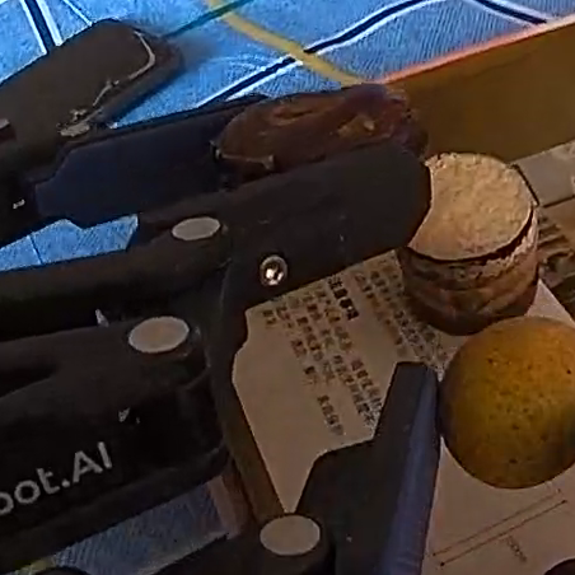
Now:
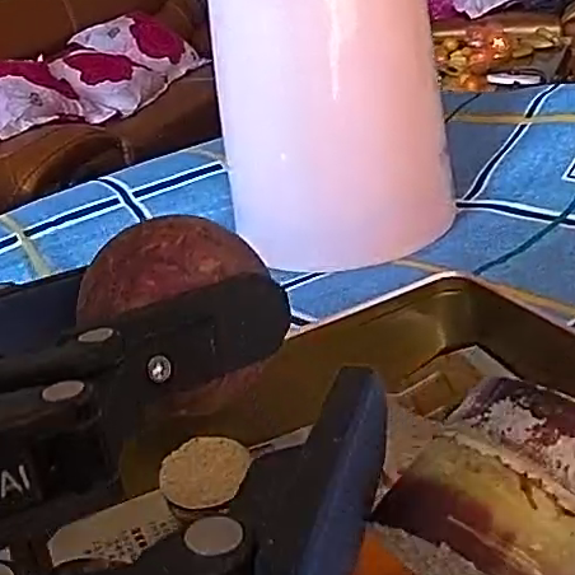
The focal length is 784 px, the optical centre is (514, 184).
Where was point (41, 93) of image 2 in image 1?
out of view
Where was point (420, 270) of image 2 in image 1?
out of view
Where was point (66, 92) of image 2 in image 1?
out of view
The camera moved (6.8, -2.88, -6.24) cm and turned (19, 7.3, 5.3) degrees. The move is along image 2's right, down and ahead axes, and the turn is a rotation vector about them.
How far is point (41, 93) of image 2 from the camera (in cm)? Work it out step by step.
In image 1: out of view, so can't triangulate
Depth: about 206.4 cm
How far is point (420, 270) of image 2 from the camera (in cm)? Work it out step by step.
In image 1: out of view, so can't triangulate
Depth: about 42.7 cm
